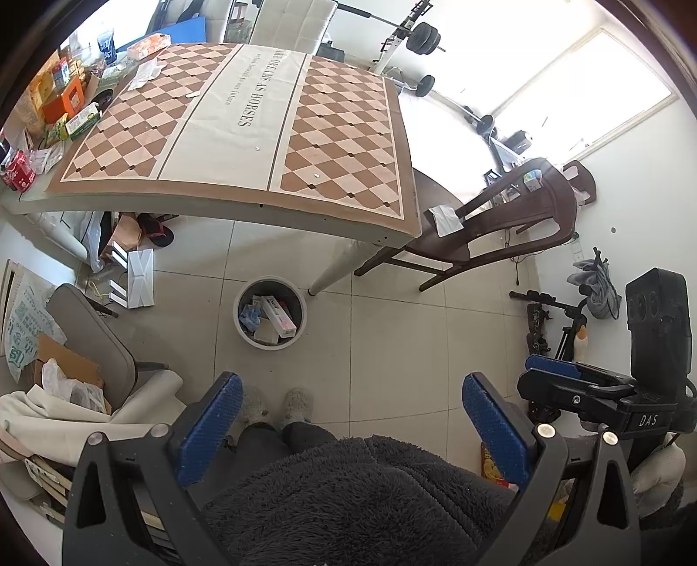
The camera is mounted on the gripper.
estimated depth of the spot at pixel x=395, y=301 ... 1.3m.
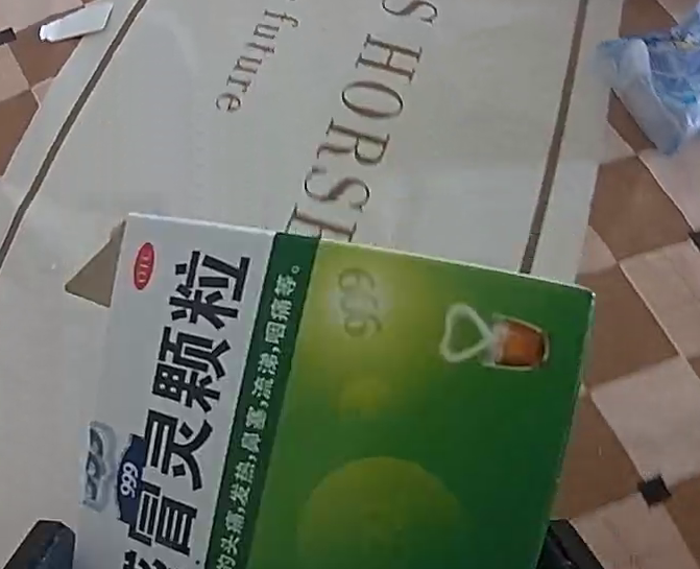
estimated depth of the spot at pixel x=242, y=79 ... 0.3m.
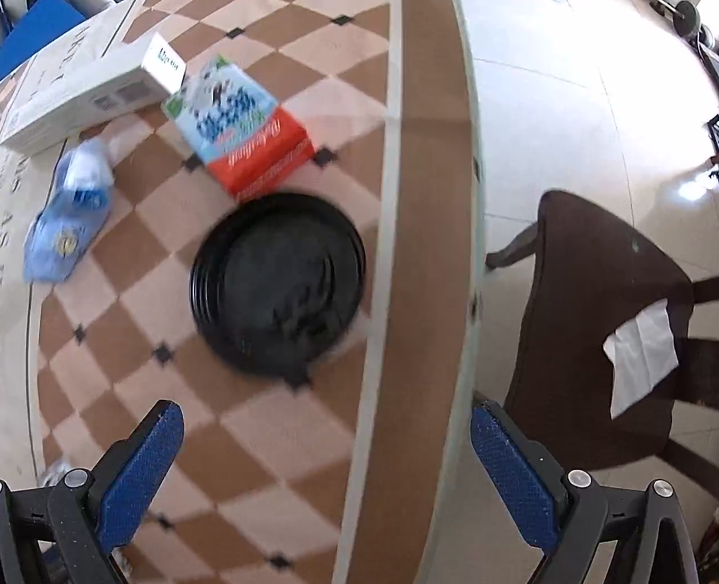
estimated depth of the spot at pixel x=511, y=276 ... 0.9m.
